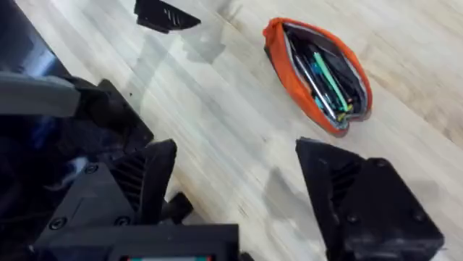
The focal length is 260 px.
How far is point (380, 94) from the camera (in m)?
0.458
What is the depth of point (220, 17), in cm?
57.0
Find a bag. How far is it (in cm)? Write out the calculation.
Location: (320, 72)
Edges: (280, 18), (355, 119)
Apparent span = √((355 − 280)² + (119 − 18)²) = 126 px
Physical span ≈ 20.6 cm
Distance = focal length × physical span ÷ apparent span = 260 × 20.6 ÷ 126 = 42.5 cm
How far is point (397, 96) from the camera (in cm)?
44.9
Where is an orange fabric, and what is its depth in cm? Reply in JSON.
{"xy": [275, 44], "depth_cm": 45.8}
